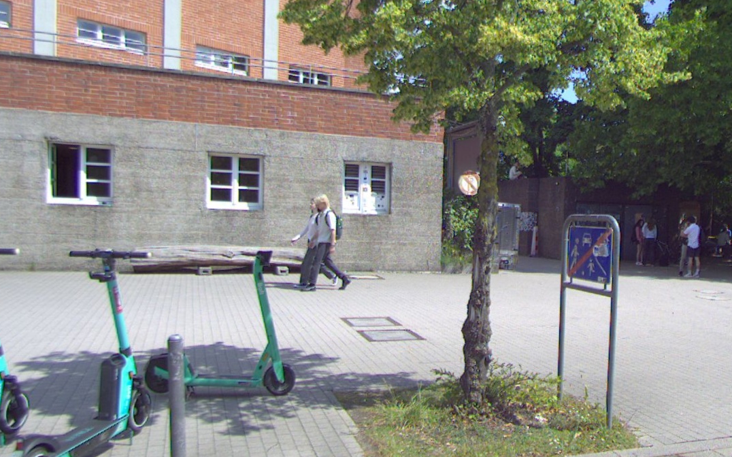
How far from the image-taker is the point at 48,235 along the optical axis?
14699 mm

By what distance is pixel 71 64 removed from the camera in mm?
14676

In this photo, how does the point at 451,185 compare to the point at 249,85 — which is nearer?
the point at 249,85

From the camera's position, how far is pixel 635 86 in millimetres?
5088

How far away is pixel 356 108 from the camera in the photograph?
1609 cm

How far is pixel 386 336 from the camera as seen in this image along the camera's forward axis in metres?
7.94

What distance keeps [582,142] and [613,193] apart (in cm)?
343

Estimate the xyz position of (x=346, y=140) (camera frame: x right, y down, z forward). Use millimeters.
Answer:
(-398, -1978, 16103)

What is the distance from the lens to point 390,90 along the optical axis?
19.8ft

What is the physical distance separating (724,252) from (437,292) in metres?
20.2

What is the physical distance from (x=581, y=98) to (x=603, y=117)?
2596 cm

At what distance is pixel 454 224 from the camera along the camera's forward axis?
17.0 m

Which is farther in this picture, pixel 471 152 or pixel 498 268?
pixel 498 268

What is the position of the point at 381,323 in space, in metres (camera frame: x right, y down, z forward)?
(0.23, 1.19, 8.77)

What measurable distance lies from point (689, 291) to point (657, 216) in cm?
1502

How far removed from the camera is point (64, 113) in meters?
14.7

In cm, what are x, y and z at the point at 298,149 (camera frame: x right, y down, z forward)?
(-147, -170, 1576)

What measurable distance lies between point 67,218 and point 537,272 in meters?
10.2

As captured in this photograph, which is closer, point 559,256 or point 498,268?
point 559,256

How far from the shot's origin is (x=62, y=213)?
48.4 ft

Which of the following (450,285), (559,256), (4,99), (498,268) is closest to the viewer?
(559,256)

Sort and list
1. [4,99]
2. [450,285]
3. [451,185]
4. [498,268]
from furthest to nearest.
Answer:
[451,185] > [498,268] > [4,99] > [450,285]

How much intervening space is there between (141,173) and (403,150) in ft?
18.8
